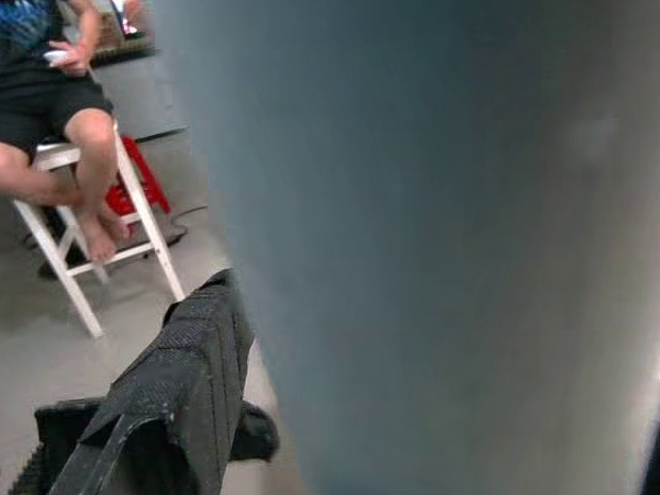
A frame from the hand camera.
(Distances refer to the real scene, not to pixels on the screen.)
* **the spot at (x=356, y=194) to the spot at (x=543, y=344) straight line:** 2.7cm
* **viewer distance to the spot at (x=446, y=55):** 3.7cm
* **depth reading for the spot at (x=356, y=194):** 4.4cm
